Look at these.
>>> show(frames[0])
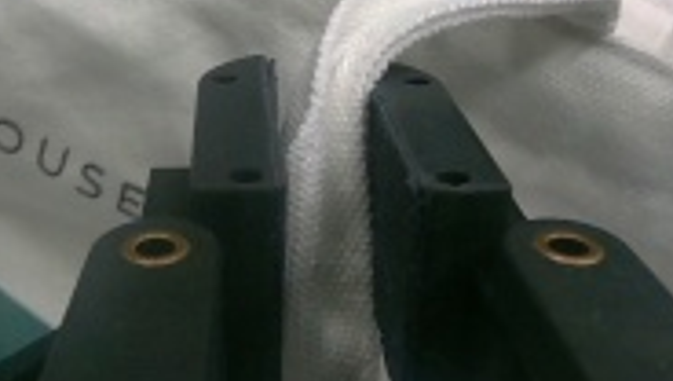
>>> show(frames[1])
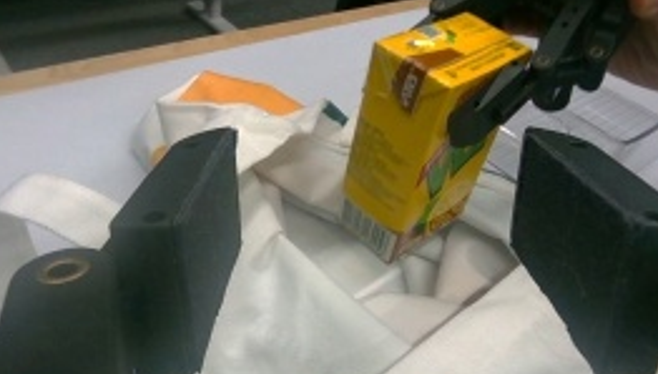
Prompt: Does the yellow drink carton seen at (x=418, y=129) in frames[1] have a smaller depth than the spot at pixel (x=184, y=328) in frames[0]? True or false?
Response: False

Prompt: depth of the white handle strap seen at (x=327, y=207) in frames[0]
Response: 99 mm

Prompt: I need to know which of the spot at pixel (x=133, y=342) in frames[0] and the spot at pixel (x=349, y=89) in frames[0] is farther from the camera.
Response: The spot at pixel (x=349, y=89) in frames[0]

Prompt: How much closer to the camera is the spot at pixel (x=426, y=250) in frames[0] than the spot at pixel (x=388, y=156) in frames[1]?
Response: 164 mm

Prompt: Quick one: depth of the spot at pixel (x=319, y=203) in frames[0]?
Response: 98 mm

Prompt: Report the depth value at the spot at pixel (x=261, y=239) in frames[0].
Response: 82 mm

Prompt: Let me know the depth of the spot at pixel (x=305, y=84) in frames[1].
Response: 515 mm

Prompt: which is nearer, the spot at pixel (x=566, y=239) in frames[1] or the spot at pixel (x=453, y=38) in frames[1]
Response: The spot at pixel (x=566, y=239) in frames[1]

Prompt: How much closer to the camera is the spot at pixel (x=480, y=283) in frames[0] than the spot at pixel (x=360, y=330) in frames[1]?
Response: 162 mm

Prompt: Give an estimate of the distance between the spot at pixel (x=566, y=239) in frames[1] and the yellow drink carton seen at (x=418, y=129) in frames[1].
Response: 142 mm

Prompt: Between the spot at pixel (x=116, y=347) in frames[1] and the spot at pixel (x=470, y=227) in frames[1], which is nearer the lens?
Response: The spot at pixel (x=116, y=347) in frames[1]

